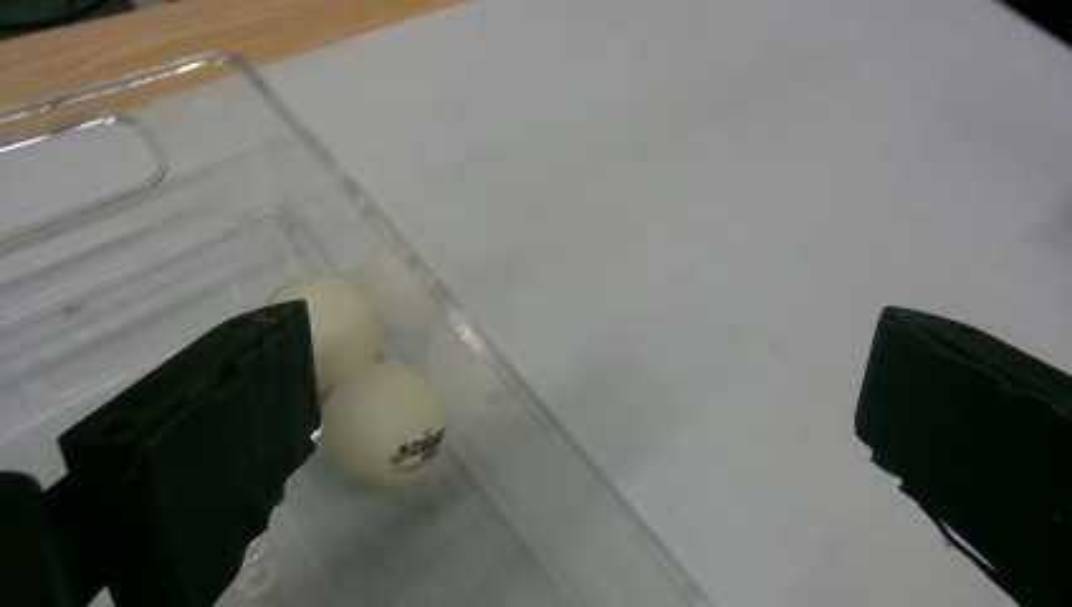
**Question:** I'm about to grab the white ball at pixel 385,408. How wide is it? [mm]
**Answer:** Probably around 36 millimeters.

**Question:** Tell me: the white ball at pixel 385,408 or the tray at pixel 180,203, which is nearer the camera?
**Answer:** The white ball is nearer the lens.

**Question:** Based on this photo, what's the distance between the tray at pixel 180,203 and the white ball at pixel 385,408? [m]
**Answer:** Around 0.144 meters.

